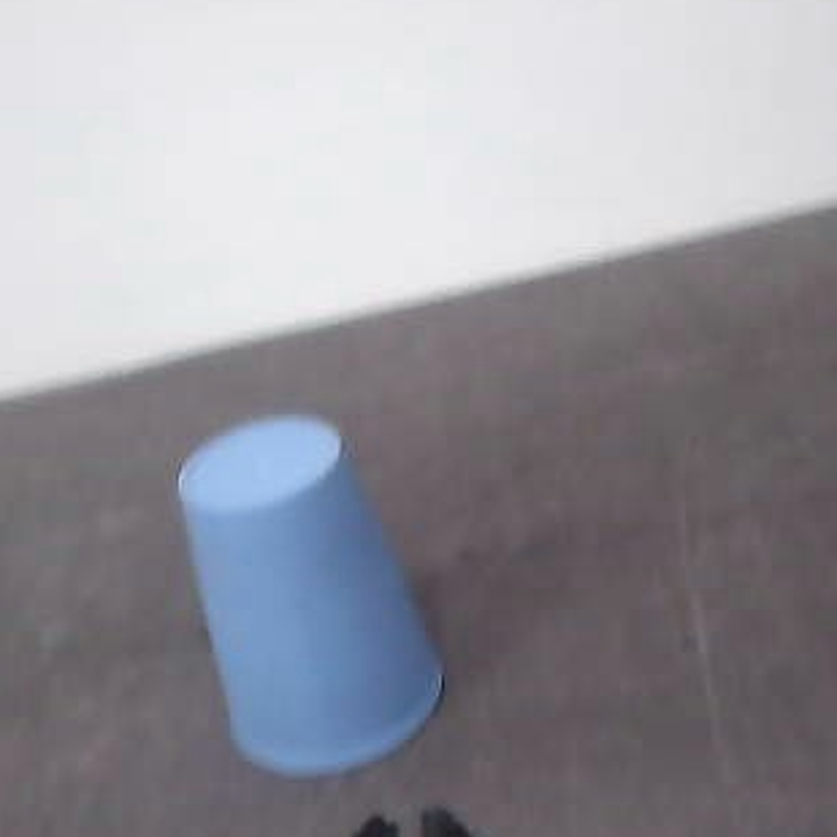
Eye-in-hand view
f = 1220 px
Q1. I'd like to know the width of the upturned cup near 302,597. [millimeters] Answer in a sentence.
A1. Edge to edge, the upturned cup near 302,597 spans 71 millimeters.

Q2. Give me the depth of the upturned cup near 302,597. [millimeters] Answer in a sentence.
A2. The upturned cup near 302,597 sits 402 millimeters from the camera.

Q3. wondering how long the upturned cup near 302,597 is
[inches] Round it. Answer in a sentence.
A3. The longest visible dimension of the upturned cup near 302,597 is 5 inches.

